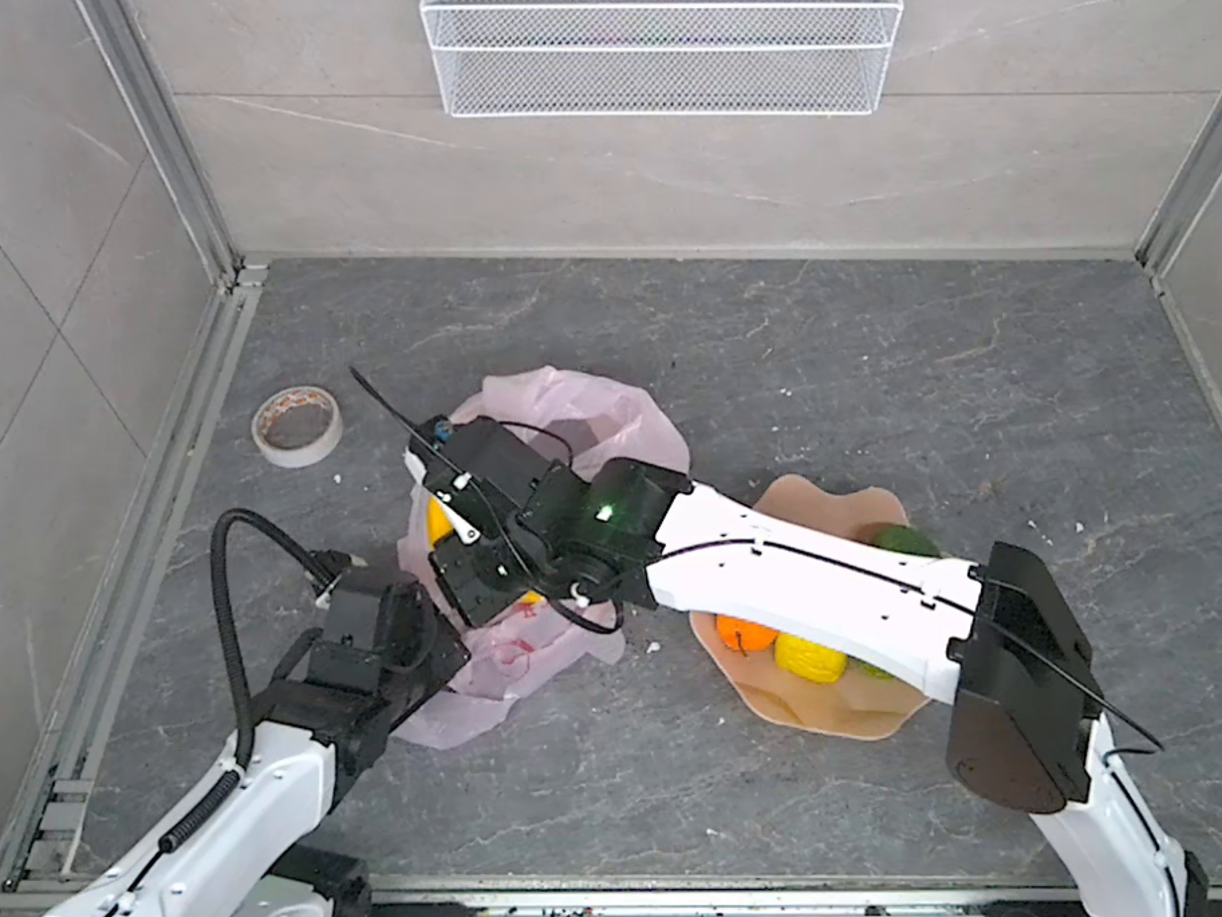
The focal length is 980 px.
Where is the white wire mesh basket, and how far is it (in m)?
(524, 39), 0.898 m
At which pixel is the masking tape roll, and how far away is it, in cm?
(278, 397), 107.3 cm
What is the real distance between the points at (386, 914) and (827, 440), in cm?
60.3
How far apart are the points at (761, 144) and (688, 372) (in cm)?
27.9
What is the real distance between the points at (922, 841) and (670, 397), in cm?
49.7
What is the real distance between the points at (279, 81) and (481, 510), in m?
0.666
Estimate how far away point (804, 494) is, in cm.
95.6
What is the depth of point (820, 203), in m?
1.208
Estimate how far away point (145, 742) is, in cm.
85.9
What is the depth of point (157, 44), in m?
1.036
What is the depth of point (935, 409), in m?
1.084
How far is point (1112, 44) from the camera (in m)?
1.033
